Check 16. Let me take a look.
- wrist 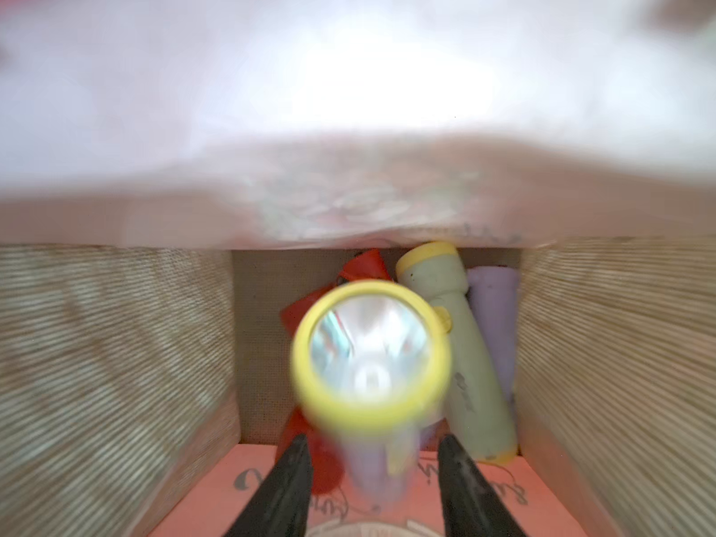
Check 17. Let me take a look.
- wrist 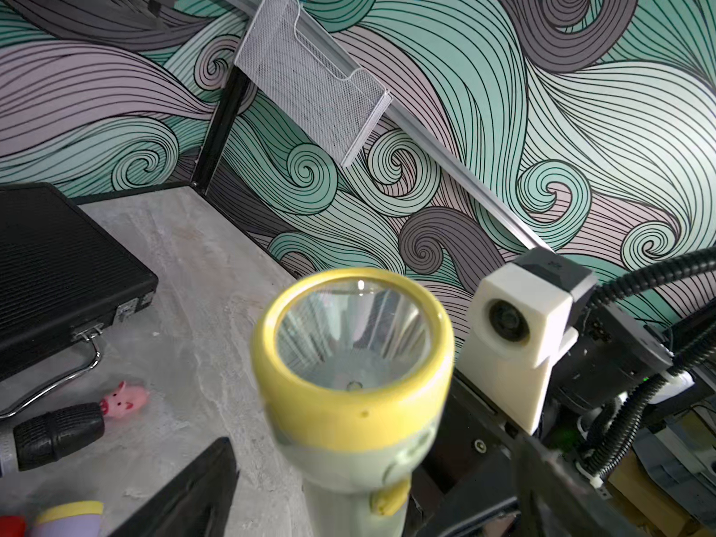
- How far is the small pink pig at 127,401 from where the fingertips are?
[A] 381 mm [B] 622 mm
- [A]
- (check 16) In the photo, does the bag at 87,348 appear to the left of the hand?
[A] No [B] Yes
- [B]
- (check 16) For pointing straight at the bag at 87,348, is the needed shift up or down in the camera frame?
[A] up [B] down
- [A]
